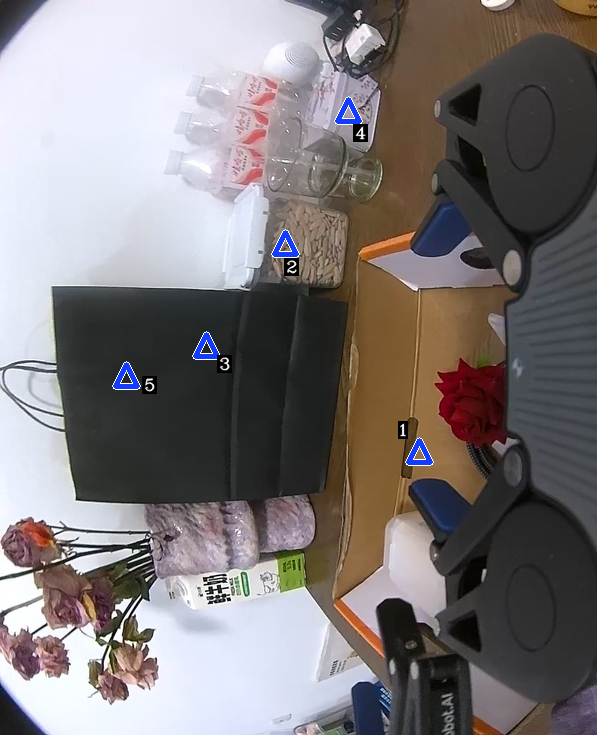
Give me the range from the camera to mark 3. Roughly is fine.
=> ~34 centimeters
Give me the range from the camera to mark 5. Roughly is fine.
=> ~30 centimeters
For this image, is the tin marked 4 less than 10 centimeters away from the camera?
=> no
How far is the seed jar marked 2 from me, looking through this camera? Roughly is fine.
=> ~36 centimeters
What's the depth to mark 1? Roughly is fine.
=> ~29 centimeters
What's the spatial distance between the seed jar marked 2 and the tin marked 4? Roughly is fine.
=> ~19 centimeters
